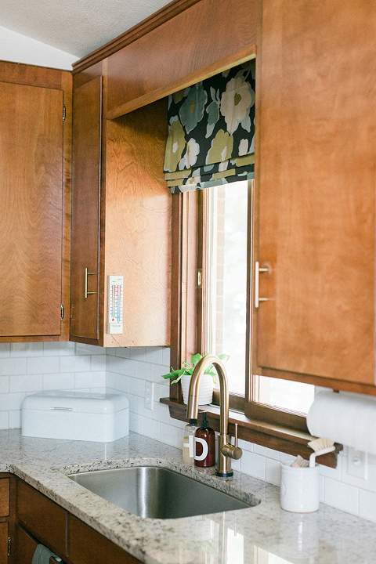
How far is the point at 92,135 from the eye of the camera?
261 cm

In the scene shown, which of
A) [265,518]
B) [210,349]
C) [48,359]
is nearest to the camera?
[265,518]

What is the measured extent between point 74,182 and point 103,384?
1.11m

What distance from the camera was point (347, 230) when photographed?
1.34m

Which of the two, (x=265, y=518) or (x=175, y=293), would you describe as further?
(x=175, y=293)

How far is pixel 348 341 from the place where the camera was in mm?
1331

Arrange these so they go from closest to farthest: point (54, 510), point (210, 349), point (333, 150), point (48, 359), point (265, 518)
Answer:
point (333, 150), point (265, 518), point (54, 510), point (210, 349), point (48, 359)

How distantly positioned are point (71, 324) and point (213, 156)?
1.04 m

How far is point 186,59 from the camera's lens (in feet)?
6.49

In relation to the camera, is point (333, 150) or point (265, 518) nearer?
point (333, 150)

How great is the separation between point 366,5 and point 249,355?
4.18 ft

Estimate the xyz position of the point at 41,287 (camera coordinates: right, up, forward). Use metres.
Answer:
(-0.67, -0.03, 2.74)

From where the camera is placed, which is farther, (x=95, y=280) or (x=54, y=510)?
(x=95, y=280)

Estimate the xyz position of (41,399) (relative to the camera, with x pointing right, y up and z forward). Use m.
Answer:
(-0.68, -0.54, 2.77)

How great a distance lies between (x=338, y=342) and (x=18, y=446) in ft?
5.60

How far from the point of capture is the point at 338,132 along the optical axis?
136 centimetres

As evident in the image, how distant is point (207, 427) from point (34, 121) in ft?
5.16

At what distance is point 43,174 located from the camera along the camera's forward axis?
273 cm

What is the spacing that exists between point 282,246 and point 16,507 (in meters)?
1.57

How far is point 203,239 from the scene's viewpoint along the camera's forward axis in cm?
256

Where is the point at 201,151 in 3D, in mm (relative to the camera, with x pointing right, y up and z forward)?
(54, 517, 2375)

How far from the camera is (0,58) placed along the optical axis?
294 cm

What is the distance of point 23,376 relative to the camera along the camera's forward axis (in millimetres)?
3018
